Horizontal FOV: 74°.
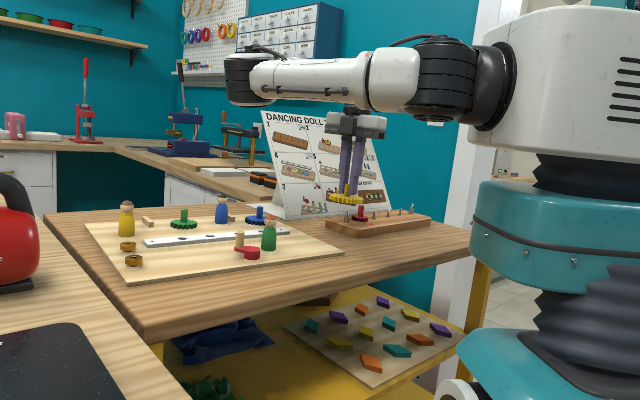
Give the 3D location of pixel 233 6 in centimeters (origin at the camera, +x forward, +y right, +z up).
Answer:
(253.9, -52.1, 116.6)

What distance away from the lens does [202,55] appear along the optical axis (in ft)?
9.348

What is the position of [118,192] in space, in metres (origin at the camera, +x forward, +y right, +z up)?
(3.073, -1.469, 0.055)

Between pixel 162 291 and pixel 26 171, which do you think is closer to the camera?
pixel 162 291

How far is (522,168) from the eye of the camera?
4077mm

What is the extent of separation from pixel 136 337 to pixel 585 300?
531mm

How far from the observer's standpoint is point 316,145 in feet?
3.958

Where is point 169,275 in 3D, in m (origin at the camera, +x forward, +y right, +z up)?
(0.617, -0.220, -0.110)

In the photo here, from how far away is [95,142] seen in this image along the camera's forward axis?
2.395 meters

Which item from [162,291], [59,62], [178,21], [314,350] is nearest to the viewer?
[162,291]

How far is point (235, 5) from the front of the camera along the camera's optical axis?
8.277 ft

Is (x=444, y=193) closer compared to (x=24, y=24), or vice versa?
(x=444, y=193)

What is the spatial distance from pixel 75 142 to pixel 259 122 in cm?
102.5

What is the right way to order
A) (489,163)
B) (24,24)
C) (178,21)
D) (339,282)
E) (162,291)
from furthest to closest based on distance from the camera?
(178,21) → (24,24) → (489,163) → (339,282) → (162,291)

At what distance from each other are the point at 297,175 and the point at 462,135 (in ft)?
2.294

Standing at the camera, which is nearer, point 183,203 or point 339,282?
point 339,282

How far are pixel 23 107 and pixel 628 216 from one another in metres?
3.087

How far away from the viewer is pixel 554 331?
1.790 feet

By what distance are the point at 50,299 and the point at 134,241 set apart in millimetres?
234

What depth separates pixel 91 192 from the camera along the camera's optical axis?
9.683 feet

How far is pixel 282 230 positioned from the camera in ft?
2.952

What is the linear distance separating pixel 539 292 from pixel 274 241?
3119 millimetres

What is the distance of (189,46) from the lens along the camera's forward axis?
9.782 feet
